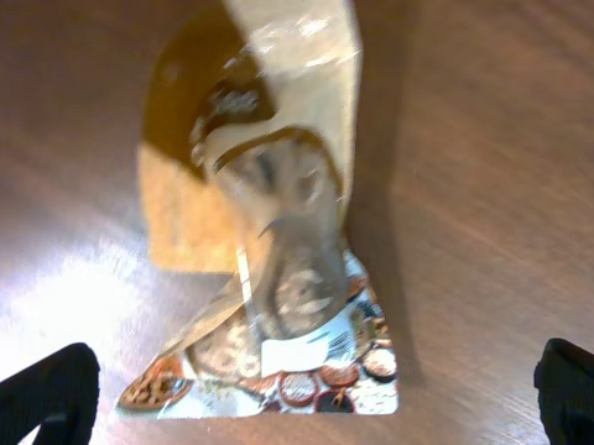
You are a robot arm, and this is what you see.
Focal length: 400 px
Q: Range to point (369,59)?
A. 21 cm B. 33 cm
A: A
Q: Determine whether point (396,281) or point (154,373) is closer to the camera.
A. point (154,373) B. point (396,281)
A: A
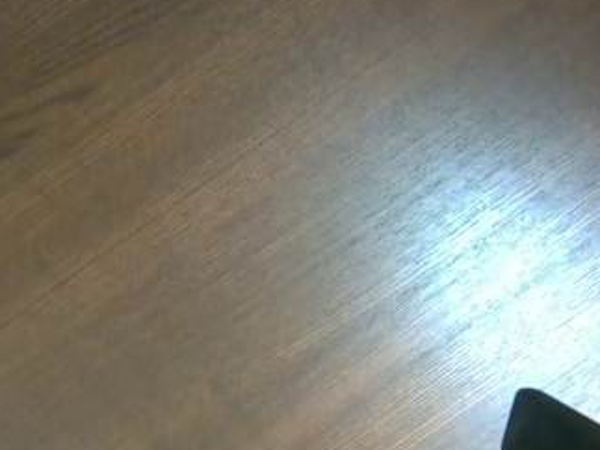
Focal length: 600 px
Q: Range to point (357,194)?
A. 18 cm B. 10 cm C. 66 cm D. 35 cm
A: D
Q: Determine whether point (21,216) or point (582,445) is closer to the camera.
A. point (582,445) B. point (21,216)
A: A
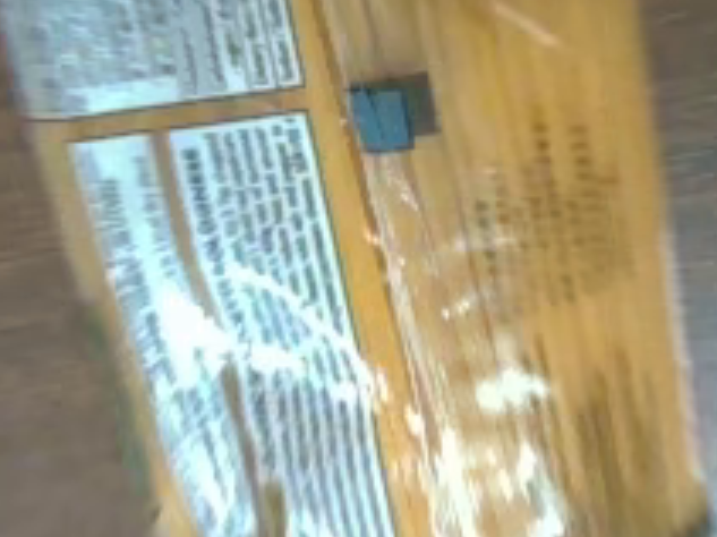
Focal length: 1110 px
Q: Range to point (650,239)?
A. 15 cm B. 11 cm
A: A
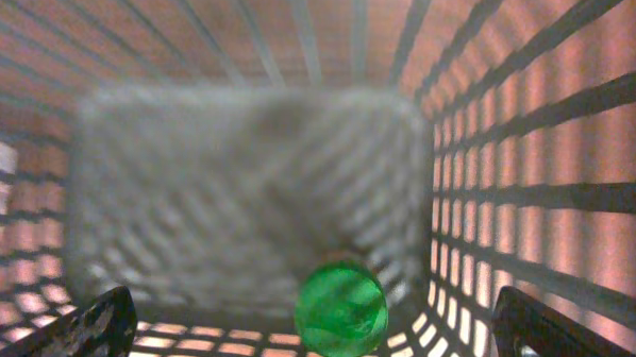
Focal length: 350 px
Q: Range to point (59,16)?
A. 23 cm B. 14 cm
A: A
